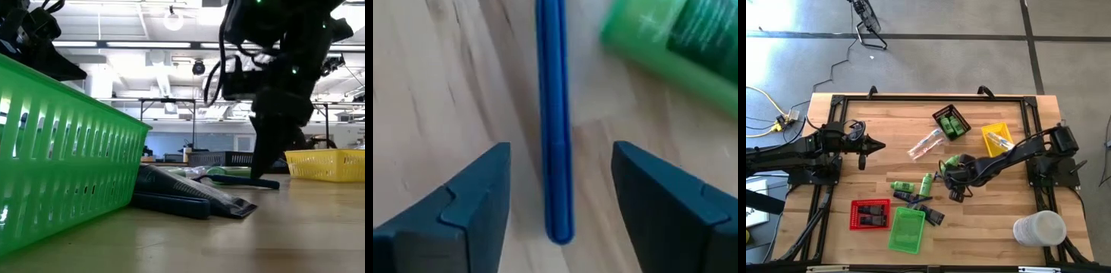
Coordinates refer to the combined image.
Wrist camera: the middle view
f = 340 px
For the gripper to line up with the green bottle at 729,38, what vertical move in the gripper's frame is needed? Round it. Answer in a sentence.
In the gripper's frame, the green bottle at 729,38 sits relative to its pointing line, up or down, at 4 centimetres up.

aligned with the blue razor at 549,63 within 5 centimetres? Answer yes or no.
yes

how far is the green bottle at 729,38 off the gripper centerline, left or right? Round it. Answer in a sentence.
Seen from the wrist camera, the green bottle at 729,38 is offset from the fingertips by 5 centimetres right.

